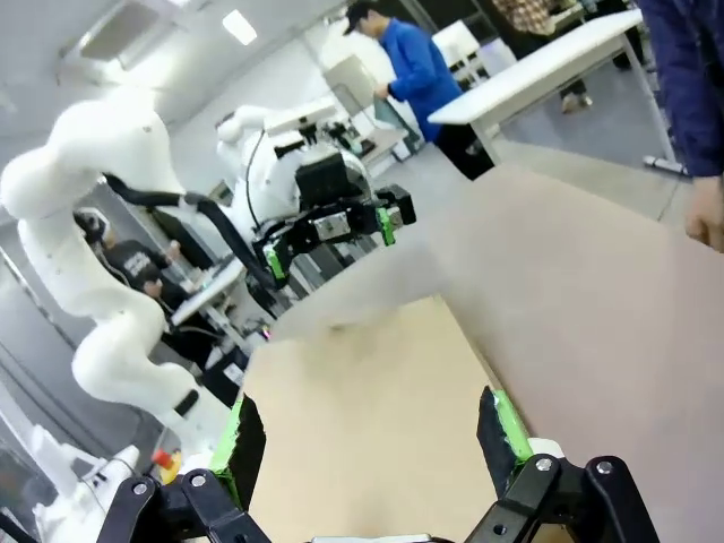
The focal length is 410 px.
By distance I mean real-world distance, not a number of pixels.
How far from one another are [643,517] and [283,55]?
20.147 ft

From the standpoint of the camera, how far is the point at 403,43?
1.739 meters

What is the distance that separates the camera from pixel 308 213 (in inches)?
16.62

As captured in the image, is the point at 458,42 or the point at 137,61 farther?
the point at 458,42

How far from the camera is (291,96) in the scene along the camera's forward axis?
5371mm

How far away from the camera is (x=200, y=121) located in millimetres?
5198

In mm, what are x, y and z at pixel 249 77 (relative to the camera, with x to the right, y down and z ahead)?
(-1579, -2852, 5145)

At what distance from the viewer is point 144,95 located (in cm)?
324.8

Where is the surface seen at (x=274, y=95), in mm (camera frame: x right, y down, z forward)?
(-1237, -2612, 5317)

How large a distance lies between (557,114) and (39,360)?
4829mm

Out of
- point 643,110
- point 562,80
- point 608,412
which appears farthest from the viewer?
point 643,110

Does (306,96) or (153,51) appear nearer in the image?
(153,51)

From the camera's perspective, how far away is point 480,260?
552 mm

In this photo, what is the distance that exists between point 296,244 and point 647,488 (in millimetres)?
356

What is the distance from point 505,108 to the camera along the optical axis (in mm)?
1338

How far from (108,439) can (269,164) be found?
3211 mm

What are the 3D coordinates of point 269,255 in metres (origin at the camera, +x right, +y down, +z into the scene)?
(-0.082, -0.023, 0.358)

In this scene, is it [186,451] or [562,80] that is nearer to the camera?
[186,451]

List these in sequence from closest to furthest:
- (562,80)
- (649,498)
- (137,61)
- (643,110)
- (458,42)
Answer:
(649,498) → (562,80) → (643,110) → (137,61) → (458,42)

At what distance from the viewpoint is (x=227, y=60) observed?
4.205 m

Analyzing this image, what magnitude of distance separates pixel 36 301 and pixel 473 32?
20.813ft

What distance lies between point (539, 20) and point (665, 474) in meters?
4.372

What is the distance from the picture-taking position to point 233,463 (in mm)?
120
